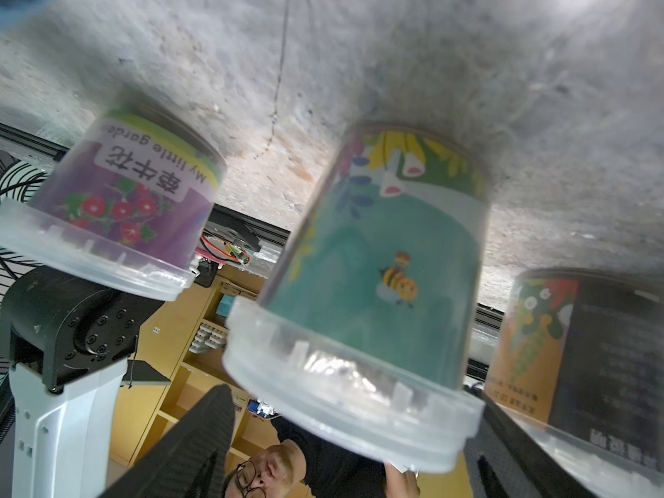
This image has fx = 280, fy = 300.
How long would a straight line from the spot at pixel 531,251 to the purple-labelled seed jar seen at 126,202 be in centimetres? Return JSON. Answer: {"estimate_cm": 15}
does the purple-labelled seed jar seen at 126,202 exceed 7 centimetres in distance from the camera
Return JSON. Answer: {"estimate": true}
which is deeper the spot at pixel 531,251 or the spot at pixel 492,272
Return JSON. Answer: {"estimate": "spot at pixel 492,272"}
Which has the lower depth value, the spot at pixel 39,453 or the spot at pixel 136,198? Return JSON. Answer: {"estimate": "spot at pixel 136,198"}
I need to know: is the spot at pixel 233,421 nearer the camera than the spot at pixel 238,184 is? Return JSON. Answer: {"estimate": true}
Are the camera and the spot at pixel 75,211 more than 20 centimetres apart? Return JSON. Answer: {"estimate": false}
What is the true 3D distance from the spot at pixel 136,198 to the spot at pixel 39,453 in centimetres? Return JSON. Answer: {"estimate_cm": 26}
